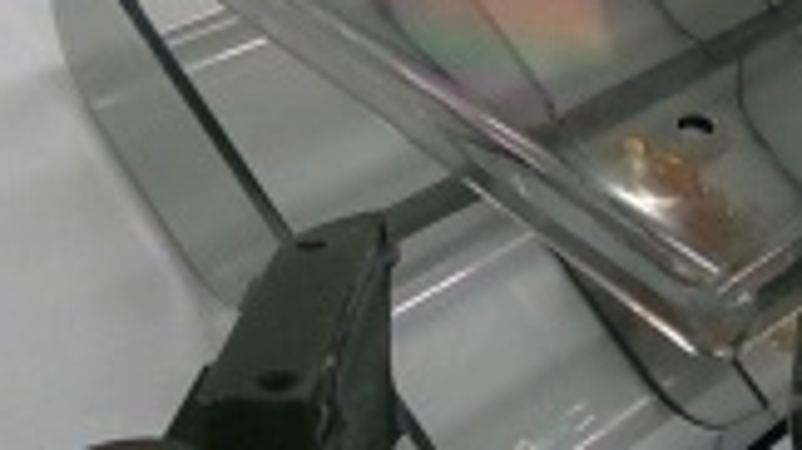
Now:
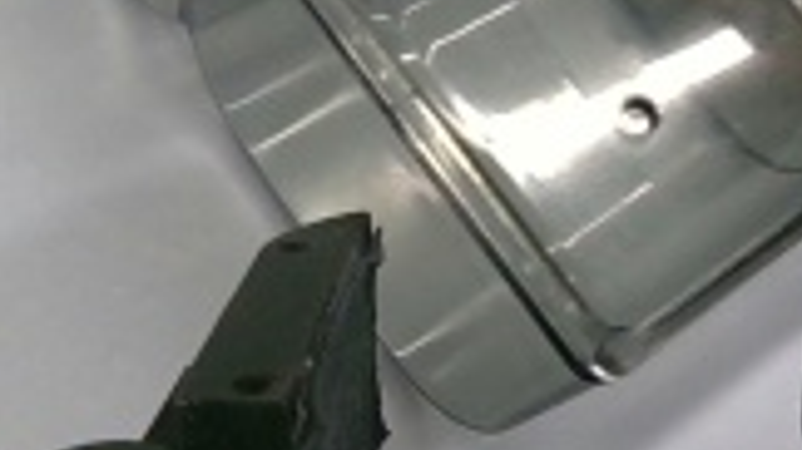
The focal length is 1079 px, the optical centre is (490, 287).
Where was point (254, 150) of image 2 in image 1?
hidden
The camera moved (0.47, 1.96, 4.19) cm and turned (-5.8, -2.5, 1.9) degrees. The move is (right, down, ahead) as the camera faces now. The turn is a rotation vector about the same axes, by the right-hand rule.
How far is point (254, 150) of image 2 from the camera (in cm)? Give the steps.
Match in image 1: hidden, so can't triangulate
Depth by eye ≈ 13.5 cm
